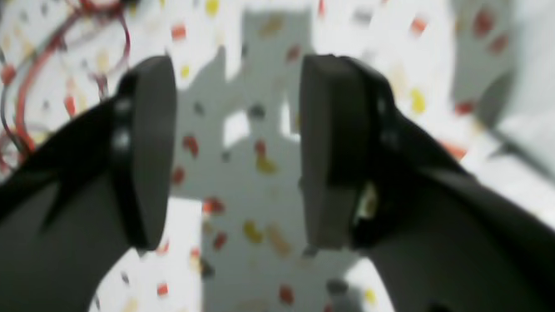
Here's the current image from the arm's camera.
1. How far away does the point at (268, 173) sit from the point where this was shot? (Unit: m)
Roughly 0.24 metres.
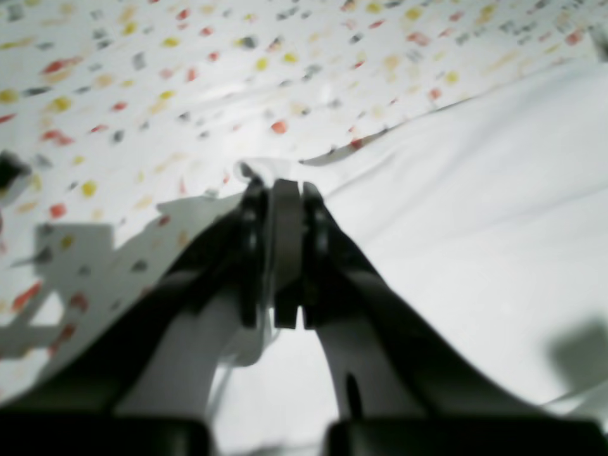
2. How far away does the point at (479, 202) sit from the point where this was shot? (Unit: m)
Roughly 0.28 metres.
